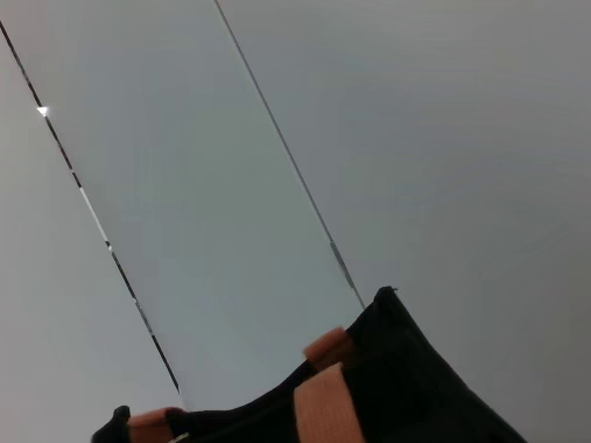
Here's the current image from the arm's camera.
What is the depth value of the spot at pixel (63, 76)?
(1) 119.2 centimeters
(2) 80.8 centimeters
(2)
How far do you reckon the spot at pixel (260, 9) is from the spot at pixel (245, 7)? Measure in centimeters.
1.7 centimeters.
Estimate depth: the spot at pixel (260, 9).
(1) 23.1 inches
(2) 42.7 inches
(1)
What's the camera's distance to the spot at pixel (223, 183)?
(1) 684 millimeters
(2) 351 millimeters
(1)
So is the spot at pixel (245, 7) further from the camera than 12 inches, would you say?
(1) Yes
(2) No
(1)
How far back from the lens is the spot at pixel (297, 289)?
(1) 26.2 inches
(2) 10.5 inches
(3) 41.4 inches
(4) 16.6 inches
(1)
